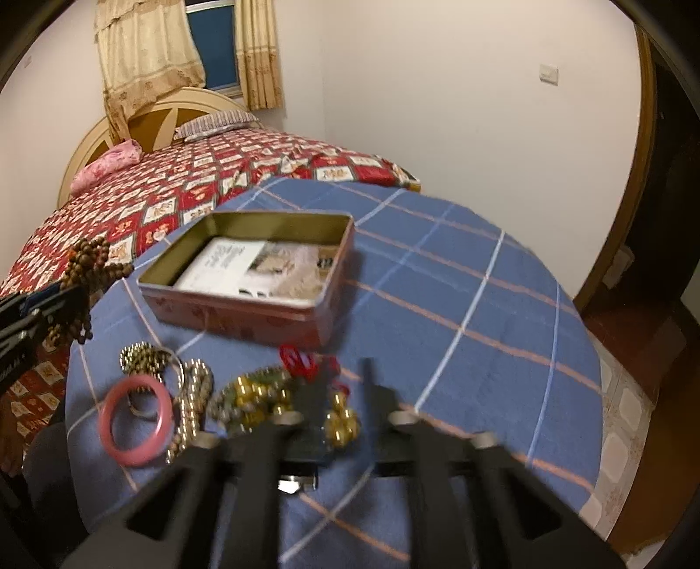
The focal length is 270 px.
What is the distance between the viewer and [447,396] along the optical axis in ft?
0.57

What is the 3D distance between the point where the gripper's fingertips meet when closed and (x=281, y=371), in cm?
5.9

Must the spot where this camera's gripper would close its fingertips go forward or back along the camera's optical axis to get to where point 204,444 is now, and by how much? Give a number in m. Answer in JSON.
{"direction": "back", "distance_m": 0.063}

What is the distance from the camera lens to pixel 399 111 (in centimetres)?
142.2

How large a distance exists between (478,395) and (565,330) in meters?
0.13

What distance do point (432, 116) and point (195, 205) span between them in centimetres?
142.9

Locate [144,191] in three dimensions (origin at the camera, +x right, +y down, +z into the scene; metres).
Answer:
(-0.643, -0.349, 0.645)

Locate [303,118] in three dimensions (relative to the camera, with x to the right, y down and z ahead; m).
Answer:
(-0.363, -1.716, 2.121)

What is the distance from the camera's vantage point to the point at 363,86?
1551 mm

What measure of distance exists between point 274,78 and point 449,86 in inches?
59.51

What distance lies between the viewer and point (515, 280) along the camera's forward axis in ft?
0.86

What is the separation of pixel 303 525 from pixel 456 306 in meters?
0.22

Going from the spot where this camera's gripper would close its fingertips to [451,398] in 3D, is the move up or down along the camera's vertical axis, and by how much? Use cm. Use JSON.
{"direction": "down", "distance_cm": 3.6}

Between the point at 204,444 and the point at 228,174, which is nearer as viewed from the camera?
the point at 204,444

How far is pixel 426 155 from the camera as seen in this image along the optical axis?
142.8 centimetres

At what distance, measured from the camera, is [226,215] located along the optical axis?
1.035 feet

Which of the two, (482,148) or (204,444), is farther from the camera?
(482,148)

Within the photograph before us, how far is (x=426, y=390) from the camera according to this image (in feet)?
0.59

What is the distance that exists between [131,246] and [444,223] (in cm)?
54.5

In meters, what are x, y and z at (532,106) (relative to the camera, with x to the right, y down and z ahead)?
(0.842, -0.846, 0.714)

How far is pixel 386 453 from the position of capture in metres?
0.07

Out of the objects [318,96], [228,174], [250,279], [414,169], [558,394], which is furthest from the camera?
[318,96]

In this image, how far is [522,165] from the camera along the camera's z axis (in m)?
0.93

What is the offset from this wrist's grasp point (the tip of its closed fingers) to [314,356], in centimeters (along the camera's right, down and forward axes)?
(-2.3, 0.9, 8.0)

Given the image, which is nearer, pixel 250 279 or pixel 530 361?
pixel 530 361

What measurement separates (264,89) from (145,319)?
2333mm

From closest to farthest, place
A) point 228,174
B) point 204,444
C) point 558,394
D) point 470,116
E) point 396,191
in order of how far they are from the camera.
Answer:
point 204,444 < point 558,394 < point 396,191 < point 228,174 < point 470,116
